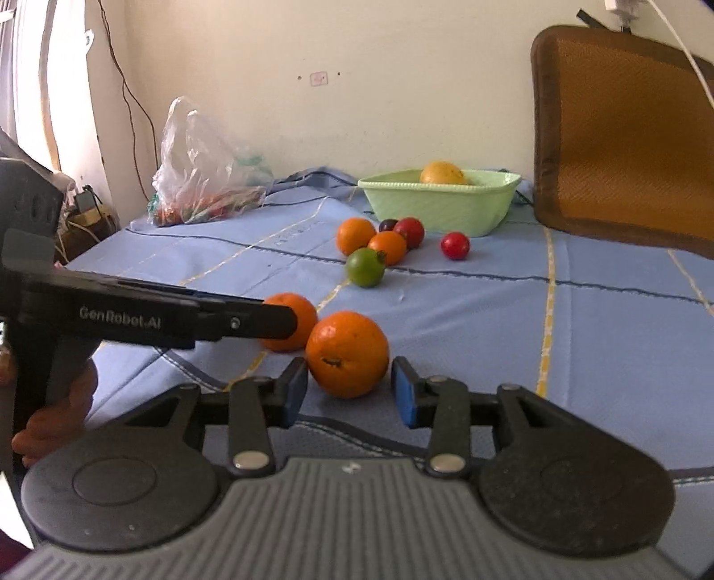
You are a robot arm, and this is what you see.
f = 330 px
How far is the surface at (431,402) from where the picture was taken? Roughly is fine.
94 mm
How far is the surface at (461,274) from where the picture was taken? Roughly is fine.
257 mm
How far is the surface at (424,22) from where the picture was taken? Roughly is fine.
375 mm
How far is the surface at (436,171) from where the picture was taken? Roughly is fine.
412 mm
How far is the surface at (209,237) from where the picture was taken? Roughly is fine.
445 mm
